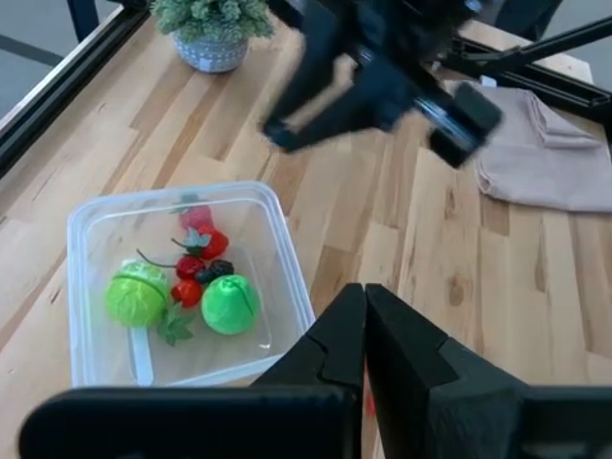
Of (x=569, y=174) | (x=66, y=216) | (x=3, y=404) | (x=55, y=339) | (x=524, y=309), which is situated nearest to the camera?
(x=3, y=404)

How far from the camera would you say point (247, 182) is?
0.47 metres

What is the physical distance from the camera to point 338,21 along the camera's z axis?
258 mm

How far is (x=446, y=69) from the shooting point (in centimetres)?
68.2

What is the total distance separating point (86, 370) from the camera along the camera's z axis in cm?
33.5

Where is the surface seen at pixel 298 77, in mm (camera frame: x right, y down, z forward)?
(-4, -103, 280)

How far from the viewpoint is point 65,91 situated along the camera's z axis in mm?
479

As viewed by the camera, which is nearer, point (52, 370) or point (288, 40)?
point (52, 370)

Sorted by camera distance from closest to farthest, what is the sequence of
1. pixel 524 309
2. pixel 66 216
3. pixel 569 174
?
1. pixel 66 216
2. pixel 524 309
3. pixel 569 174

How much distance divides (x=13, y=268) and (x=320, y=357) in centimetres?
40.6

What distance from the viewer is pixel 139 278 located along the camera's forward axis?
36.9cm

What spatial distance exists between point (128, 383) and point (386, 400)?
1.057ft

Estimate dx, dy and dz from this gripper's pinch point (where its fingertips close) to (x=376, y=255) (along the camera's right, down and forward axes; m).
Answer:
(0.062, 0.009, 0.348)

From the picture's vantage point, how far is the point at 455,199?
1.729 ft

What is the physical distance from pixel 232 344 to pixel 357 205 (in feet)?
0.71

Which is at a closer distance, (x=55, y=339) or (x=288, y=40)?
(x=55, y=339)

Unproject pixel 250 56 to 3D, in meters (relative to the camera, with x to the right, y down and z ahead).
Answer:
(-0.078, -0.245, 0.594)

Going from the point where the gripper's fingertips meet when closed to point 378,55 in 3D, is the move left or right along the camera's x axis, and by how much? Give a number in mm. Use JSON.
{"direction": "right", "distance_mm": 26}

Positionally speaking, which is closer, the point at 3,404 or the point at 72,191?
the point at 3,404

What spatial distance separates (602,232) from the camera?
0.55 meters

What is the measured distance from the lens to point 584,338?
1.482ft

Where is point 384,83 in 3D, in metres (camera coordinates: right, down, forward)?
(0.046, -0.086, 0.241)

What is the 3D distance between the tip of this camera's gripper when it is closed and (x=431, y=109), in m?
0.17

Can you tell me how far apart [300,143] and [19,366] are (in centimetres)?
28.5

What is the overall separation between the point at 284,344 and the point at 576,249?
1.359 feet

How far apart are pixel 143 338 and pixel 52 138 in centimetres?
24.8

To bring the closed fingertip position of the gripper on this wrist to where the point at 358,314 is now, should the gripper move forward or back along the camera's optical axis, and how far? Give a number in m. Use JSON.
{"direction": "back", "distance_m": 0.025}
